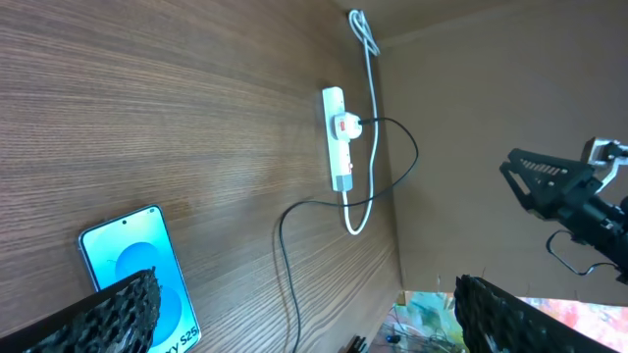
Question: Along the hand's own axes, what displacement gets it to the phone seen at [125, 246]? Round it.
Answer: Left: 15 cm, down: 9 cm, forward: 14 cm.

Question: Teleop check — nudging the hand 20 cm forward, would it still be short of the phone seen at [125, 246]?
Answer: Nope.

